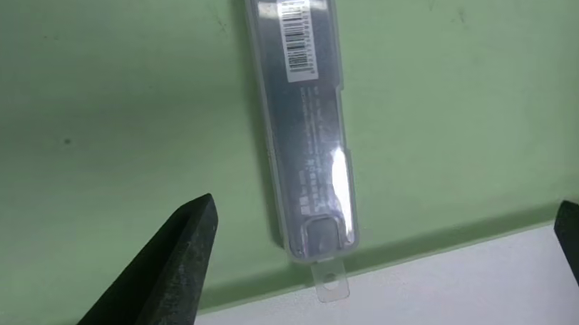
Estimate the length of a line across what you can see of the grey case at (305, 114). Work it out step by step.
Real span ≈ 3.3 cm
Edge pixels: (264, 119), (341, 110)
Span in the image = sqrt((341 - 264)^2 + (119 - 110)^2) = 78 px
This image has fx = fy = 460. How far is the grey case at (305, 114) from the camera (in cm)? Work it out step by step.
Distance from the camera = focal length * real span / span in the image = 460 * 3.3 / 78 = 19.5 cm
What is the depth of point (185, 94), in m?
0.194
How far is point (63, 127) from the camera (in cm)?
18.5
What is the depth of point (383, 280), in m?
0.254
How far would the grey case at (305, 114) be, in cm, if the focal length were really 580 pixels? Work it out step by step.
Distance from the camera = focal length * real span / span in the image = 580 * 3.3 / 78 = 24.5 cm
